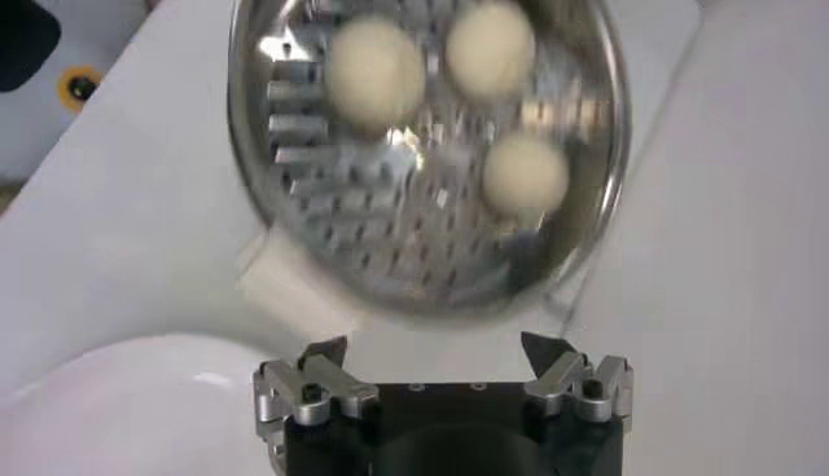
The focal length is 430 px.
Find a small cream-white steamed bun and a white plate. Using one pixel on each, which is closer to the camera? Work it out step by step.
Small cream-white steamed bun: pixel (376, 70), depth ≈ 28.4 cm
White plate: pixel (143, 410), depth ≈ 39.4 cm
Comparison: 28.4 < 39.4
Answer: small cream-white steamed bun
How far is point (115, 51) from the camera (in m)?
0.805
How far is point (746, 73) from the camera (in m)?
0.583
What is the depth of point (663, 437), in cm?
42.0
